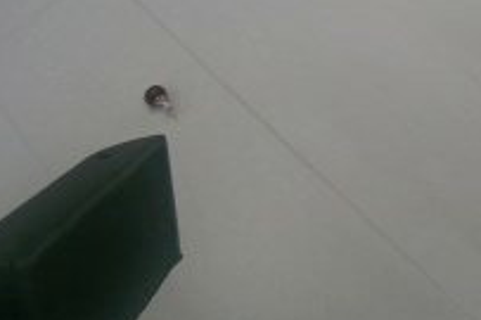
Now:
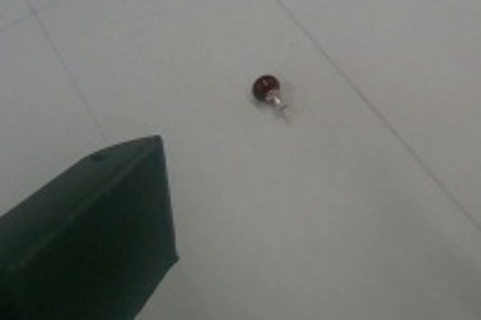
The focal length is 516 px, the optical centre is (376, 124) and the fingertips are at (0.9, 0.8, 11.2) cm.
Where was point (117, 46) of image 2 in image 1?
[38, 80]
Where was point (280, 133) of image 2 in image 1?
[171, 130]
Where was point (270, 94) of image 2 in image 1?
[158, 99]
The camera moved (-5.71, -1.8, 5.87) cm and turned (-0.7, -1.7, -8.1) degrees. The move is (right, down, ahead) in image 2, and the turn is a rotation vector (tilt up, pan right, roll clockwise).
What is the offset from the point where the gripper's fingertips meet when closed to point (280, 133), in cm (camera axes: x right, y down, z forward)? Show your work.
In image 1: (171, 130)
Lens distortion: small
With the camera's turn undone = (171, 130) rotated by (0.7, 1.7, 8.1) degrees = (190, 96)
Disparity in x = 190 − 280 = -90 px
Pixels from centre = 190 − 376 = -186 px
Depth = (focal length × move right − pixels from centre × move ahead) ÷ disparity = (516 × (-5.71) − (-186) × 5.87) ÷ (-90) = (-2946.36 − (-1091.82)) ÷ (-90) = -1854.54 ÷ (-90) = 20.6 cm
Right of the camera = (x − centre x) × depth ÷ focal length = (280 − 376) × 20.6 ÷ 516 = -3.8 cm
Down from the camera = (y − centre y) × depth ÷ focal length = (133 − 124) × 20.6 ÷ 516 = 0.4 cm
Offset = (right, down, depth) − fingertips = (-3.8, 0.4, 20.6) − (0.9, 0.8, 11.2) = (-4.7, -0.4, 9.4) cm
Would closing now pinch that exact spot? no
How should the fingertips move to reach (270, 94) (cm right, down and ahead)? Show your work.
In image 1: (158, 99)
Lens distortion: small
With the camera's turn undone = (158, 99) rotated by (0.7, 1.7, 8.1) degrees = (182, 64)
Disparity in x = 182 − 270 = -88 px
Pixels from centre = 182 − 376 = -194 px
Depth = (focal length × move right − pixels from centre × move ahead) ÷ disparity = (516 × (-5.71) − (-194) × 5.87) ÷ (-88) = (-2946.36 − (-1138.78)) ÷ (-88) = -1807.58 ÷ (-88) = 20.5 cm
Right of the camera = (x − centre x) × depth ÷ focal length = (270 − 376) × 20.5 ÷ 516 = -4.2 cm
Down from the camera = (y − centre y) × depth ÷ focal length = (94 − 124) × 20.5 ÷ 516 = -1.2 cm
Offset = (right, down, depth) − fingertips = (-4.2, -1.2, 20.5) − (0.9, 0.8, 11.2) = (-5.1, -2.0, 9.3) cm
Would closing now pinch that exact spot? no
